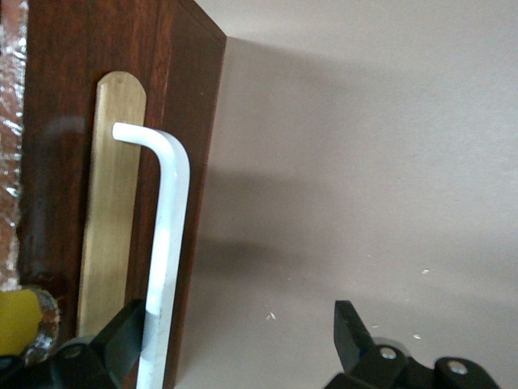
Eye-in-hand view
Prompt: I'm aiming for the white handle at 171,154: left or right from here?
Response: Left

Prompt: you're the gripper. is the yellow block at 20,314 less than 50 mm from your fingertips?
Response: Nope

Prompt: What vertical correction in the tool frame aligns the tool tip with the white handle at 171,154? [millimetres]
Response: Up: 83 mm

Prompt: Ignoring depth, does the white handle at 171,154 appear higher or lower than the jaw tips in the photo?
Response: Higher

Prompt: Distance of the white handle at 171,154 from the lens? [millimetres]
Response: About 131 mm

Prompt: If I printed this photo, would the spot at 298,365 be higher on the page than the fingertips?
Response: Nope

